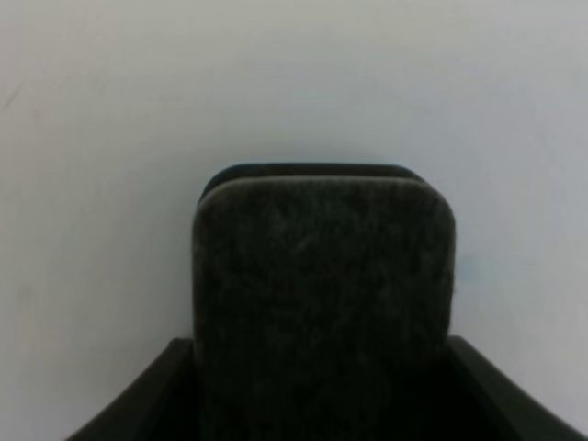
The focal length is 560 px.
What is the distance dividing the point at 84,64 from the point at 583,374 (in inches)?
5.66

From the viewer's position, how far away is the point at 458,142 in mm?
127

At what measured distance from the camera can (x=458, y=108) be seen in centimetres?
12.5

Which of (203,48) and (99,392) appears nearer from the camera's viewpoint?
(203,48)

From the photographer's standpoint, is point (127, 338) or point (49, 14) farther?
point (127, 338)

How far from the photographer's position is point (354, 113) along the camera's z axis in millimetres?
124

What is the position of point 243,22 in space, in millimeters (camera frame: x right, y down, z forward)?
(-11, -41, 117)

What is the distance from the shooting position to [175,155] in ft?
0.408

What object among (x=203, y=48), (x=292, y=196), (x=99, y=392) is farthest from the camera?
(x=99, y=392)

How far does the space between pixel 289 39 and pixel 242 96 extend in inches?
0.62

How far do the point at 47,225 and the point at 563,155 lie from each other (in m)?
0.119

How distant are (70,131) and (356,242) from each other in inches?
2.69

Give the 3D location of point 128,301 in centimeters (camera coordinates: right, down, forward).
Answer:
(-4.0, 2.0, 13.5)

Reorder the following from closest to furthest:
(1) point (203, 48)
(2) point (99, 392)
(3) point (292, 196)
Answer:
(3) point (292, 196), (1) point (203, 48), (2) point (99, 392)

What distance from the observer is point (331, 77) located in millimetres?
121

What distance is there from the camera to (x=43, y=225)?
5.01 inches

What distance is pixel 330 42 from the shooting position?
0.119 m

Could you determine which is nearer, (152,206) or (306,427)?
(306,427)

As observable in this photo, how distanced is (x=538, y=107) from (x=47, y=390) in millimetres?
135

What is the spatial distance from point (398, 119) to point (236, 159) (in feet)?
0.122

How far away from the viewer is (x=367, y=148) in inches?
4.98

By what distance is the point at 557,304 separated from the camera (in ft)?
0.462

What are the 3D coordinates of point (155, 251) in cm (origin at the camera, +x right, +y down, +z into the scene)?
(-3.2, 0.8, 13.1)
